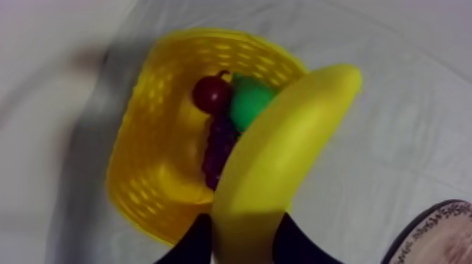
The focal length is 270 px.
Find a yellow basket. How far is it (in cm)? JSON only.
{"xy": [143, 169], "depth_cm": 30.8}
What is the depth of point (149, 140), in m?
0.31
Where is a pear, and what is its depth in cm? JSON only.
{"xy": [251, 102], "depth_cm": 30.6}
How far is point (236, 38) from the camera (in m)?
0.27
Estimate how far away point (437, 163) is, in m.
0.38
